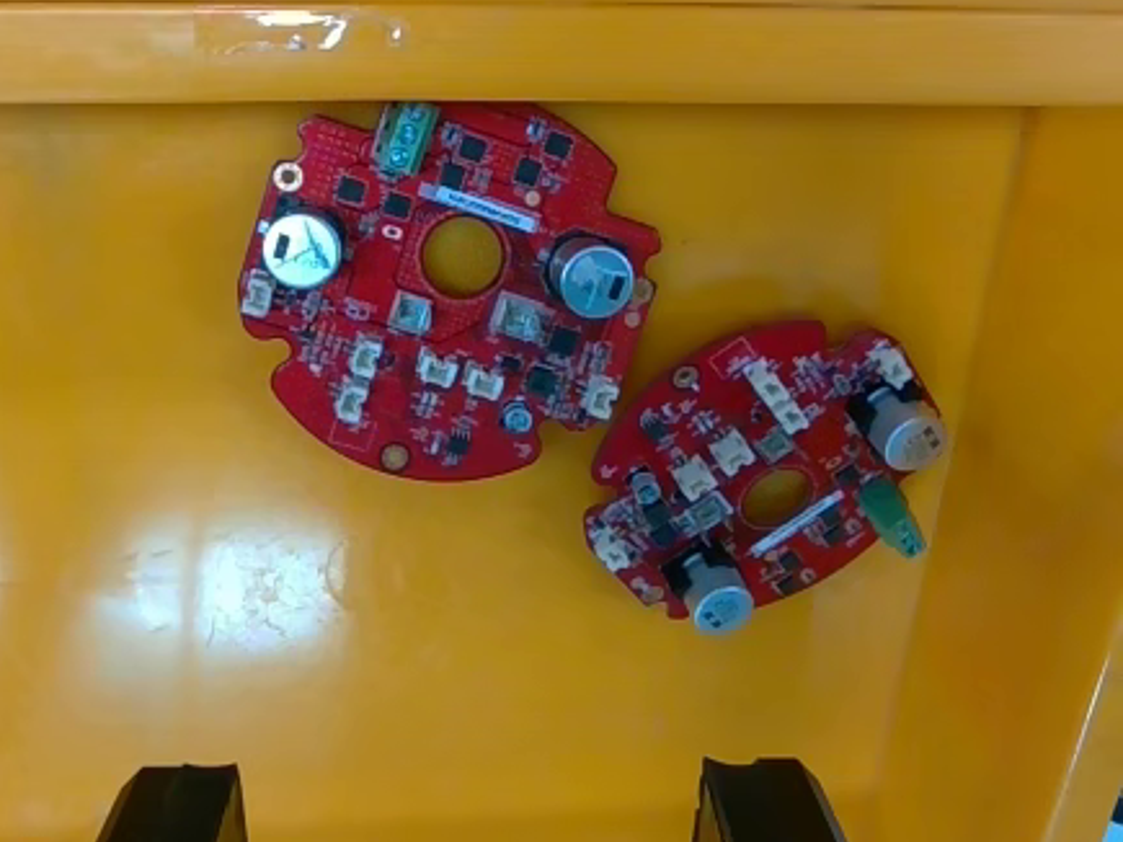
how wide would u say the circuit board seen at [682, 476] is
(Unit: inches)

3.5 inches

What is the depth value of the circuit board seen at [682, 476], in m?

0.248 meters

